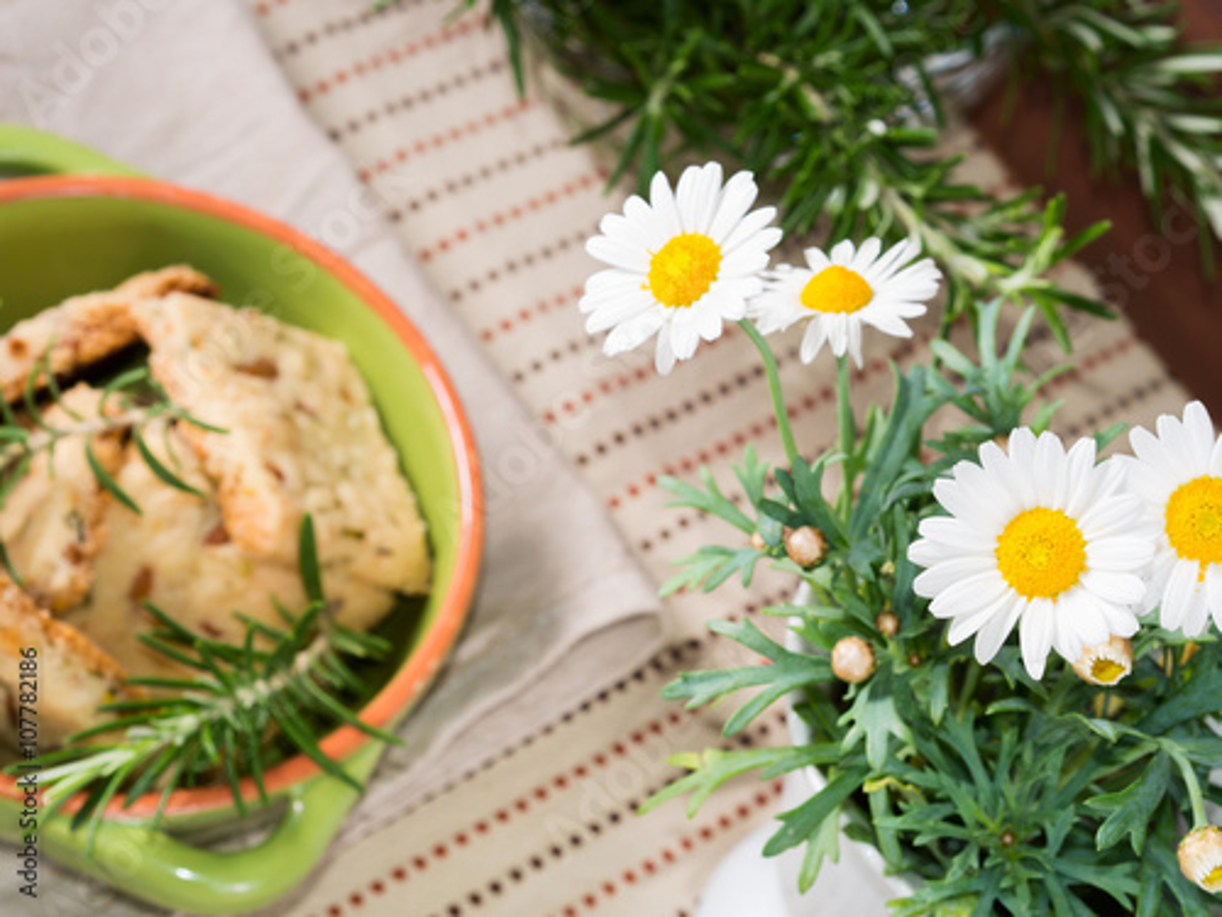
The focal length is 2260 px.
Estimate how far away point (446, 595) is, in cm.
52.0
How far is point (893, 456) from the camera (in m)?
0.43
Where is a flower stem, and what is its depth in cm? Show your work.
Pixel: (773, 390)
Edges: (749, 321), (795, 463)
Apparent span = √((795 - 749)² + (463 - 321)²) = 149 px
Actual span ≈ 2.6 cm
Distance from the camera = focal length × actual span / apparent span = 2260 × 2.6 / 149 = 39.4 cm
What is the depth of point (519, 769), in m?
0.57
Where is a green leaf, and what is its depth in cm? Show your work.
Pixel: (751, 676)
Edges: (663, 693), (827, 661)
Apparent span = √((827 - 663)² + (693 - 661)²) = 167 px
Actual span ≈ 3.1 cm
Distance from the camera = focal length × actual span / apparent span = 2260 × 3.1 / 167 = 42.0 cm
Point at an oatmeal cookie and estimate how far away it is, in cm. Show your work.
Pixel: (287, 438)
Edges: (164, 299), (421, 590)
Apparent span = √((421 - 164)² + (590 - 299)²) = 388 px
Actual span ≈ 9.0 cm
Distance from the camera = focal length × actual span / apparent span = 2260 × 9.0 / 388 = 52.4 cm
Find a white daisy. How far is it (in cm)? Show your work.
Pixel: (1035, 548)
Edges: (912, 558), (1152, 541)
Apparent span = √((1152 - 912)² + (558 - 541)²) = 241 px
Actual span ≈ 3.8 cm
Distance from the camera = focal length × actual span / apparent span = 2260 × 3.8 / 241 = 35.6 cm
